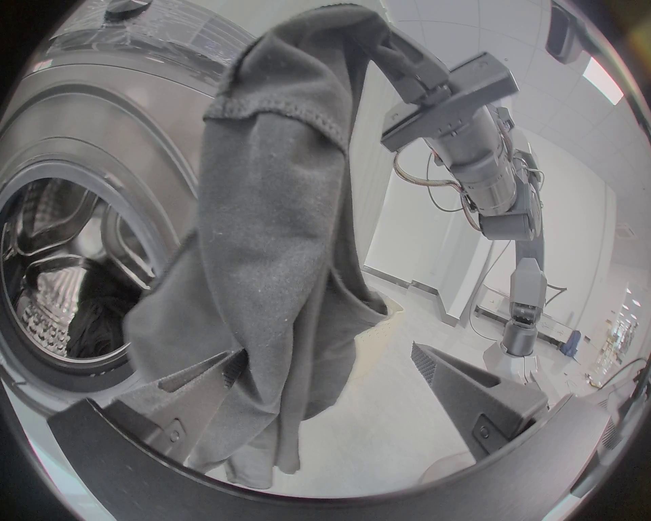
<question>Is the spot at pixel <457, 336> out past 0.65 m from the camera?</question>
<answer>yes</answer>
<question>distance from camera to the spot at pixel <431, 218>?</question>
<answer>2.06 m</answer>
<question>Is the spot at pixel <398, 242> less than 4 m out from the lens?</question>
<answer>yes</answer>
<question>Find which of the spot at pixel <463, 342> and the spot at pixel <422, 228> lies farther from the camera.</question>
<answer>the spot at pixel <422, 228></answer>
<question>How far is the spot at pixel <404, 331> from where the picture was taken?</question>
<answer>1.15 m</answer>
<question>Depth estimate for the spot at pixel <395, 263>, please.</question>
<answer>2.36 m</answer>
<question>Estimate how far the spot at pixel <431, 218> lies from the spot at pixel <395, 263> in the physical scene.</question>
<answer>0.78 m</answer>
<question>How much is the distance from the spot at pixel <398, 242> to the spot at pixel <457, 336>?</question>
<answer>1.41 m</answer>
